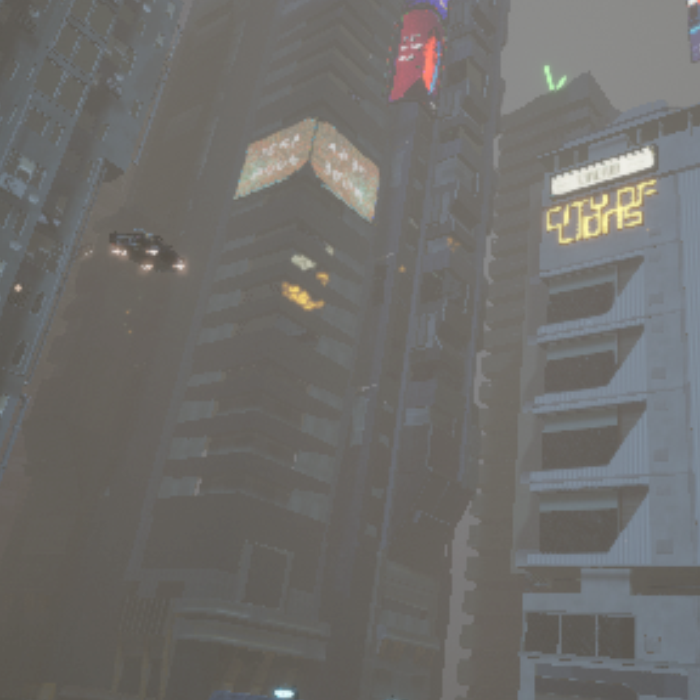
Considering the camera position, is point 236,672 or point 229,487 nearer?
point 236,672

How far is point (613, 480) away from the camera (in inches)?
2092

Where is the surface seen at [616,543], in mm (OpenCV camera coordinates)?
(17877, 12771, 51388)

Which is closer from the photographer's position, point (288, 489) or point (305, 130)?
point (288, 489)

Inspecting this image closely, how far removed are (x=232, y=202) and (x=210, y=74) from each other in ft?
48.3

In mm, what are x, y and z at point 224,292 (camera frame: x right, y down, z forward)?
(-9775, -4735, 62860)

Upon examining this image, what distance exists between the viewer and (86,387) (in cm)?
5787

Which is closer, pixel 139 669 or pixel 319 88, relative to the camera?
pixel 139 669

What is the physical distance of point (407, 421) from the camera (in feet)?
201

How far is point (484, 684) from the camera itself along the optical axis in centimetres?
6910

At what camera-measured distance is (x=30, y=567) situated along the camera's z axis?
57.8 m

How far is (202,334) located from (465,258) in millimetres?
23425

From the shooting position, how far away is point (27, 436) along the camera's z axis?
60.4 m

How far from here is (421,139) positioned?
70.9 metres

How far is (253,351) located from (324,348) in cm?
610

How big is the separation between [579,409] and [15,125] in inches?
1633

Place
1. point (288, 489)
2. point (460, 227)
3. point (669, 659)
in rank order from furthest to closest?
point (460, 227) → point (288, 489) → point (669, 659)

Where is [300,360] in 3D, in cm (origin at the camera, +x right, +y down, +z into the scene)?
(-350, 65, 5813)

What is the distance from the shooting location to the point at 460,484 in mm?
60187

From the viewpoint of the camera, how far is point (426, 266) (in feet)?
217

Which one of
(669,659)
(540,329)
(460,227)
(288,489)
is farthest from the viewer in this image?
(460,227)

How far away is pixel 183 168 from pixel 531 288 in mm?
32211

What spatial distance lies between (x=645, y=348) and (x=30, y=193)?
41452 mm
